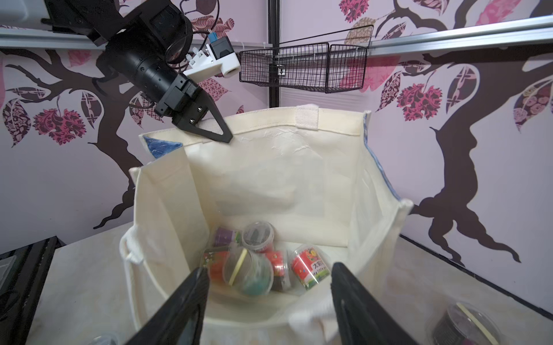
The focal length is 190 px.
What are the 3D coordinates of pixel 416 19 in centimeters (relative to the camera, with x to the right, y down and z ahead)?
(31.1, -29.6, 41.2)

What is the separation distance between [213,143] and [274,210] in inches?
6.79

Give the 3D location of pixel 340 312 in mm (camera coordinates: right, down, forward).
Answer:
(31, 60, 86)

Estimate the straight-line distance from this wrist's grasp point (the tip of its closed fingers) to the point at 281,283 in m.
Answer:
0.297

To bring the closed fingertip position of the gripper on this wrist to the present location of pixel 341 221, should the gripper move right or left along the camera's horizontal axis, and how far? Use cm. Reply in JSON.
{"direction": "right", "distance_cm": 13.0}

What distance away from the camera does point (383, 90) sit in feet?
1.633

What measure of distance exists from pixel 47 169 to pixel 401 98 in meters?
0.890

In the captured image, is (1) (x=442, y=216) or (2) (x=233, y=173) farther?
(1) (x=442, y=216)

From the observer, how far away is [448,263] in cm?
44.4

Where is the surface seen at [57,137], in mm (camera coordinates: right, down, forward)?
(-527, -70, 476)

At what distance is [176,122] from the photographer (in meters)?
0.302

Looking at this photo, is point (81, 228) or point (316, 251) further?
point (81, 228)

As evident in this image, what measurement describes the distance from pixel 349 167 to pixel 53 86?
2.186ft

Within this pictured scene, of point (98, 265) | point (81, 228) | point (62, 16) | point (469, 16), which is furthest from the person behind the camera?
point (81, 228)

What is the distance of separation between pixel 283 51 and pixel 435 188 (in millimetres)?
615

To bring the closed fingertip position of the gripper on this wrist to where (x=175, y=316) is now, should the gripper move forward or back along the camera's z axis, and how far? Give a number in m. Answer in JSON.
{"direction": "back", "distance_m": 0.030}

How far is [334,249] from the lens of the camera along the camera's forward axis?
38.9 centimetres

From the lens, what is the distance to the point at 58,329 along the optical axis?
32.6 cm

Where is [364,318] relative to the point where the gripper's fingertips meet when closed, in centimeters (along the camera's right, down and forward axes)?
(3.1, -0.4, -3.0)

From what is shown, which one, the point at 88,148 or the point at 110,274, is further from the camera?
the point at 88,148

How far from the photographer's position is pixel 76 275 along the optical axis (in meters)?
0.416

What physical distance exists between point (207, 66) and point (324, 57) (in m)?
0.415

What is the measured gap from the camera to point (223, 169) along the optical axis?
346 mm

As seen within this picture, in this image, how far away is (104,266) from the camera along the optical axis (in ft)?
1.437

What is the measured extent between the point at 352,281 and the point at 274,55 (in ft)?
2.563

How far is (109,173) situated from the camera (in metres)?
0.559

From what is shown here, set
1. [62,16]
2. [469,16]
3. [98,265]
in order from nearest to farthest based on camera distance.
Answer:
[62,16], [469,16], [98,265]
